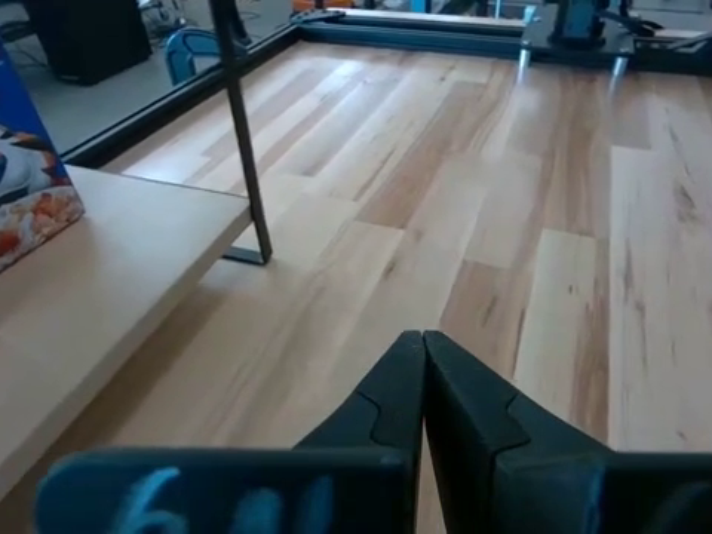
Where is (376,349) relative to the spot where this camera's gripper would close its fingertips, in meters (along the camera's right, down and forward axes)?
(-0.006, 0.023, 0.143)

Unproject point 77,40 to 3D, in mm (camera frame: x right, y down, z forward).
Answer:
(-1618, -1320, 2889)

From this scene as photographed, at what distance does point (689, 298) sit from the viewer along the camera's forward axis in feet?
0.859

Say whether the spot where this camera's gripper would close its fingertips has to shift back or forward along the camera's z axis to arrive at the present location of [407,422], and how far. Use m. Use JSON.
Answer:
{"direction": "back", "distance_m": 0.044}

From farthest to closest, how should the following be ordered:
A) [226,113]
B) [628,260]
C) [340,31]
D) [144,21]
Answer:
[144,21] → [340,31] → [226,113] → [628,260]

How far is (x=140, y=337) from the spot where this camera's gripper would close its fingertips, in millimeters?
157

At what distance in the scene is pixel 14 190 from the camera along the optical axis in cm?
24.0

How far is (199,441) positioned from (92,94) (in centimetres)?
331.4

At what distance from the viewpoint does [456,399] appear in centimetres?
7.3

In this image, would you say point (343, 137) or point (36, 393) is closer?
point (36, 393)

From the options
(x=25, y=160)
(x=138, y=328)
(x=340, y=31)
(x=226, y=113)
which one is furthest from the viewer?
(x=340, y=31)

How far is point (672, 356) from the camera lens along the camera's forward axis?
0.233m

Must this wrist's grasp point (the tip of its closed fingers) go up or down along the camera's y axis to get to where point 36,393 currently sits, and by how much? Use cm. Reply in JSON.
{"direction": "down", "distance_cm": 2.8}

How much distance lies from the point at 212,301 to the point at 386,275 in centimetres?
10.4

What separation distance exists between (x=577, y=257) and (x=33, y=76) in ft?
12.582

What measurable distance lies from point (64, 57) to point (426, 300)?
136.59 inches

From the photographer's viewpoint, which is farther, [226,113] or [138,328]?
[226,113]

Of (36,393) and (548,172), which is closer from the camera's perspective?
(36,393)

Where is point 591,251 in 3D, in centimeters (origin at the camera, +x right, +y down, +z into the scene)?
(15.1, -1.0, 29.9)

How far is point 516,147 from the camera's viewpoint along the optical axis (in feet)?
1.345

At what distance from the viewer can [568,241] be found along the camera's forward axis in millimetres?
309

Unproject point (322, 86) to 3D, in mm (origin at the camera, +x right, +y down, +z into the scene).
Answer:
(-36, -201, 541)

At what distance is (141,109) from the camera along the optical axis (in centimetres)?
47.2

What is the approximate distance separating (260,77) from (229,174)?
0.228 metres

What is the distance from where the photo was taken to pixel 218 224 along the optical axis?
0.875ft

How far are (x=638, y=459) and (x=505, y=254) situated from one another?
0.279 m

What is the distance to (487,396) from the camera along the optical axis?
7.2cm
